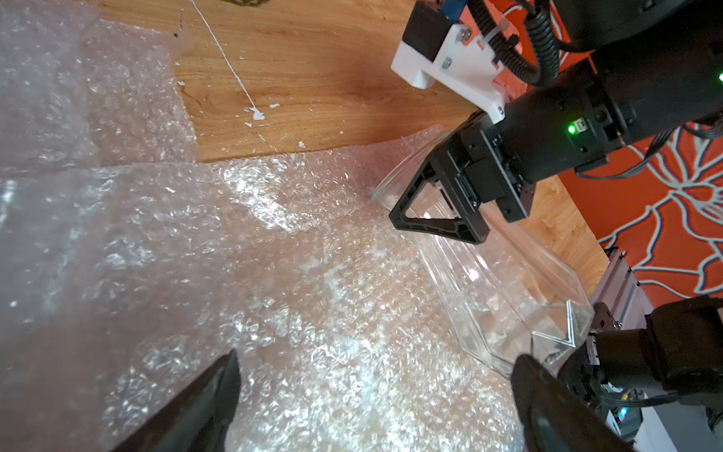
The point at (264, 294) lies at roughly 20cm from the camera.
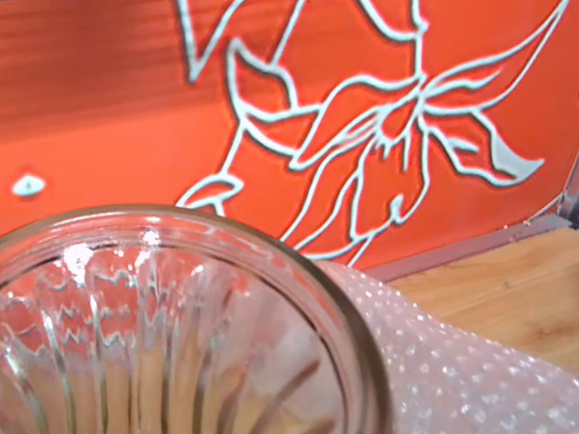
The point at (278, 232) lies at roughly 44cm from the camera.
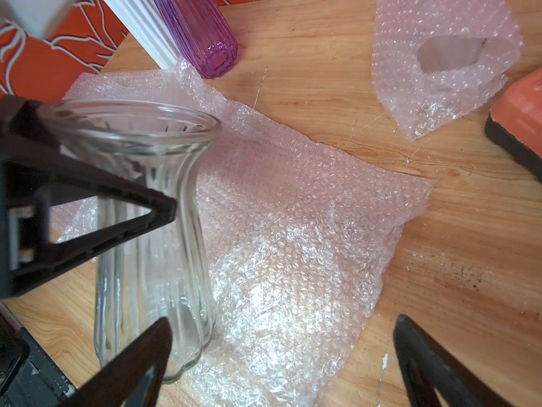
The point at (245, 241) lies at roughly 29cm from the camera.
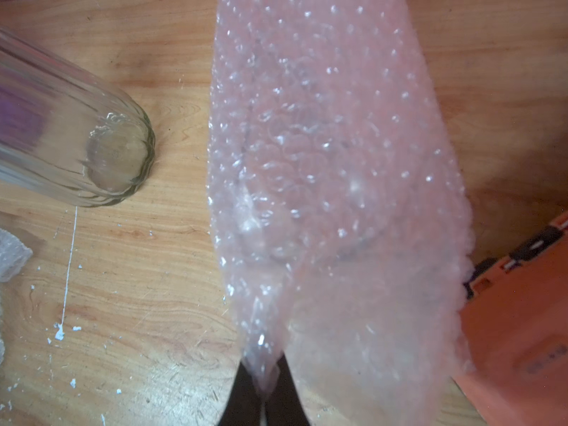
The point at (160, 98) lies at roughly 23cm from the camera.
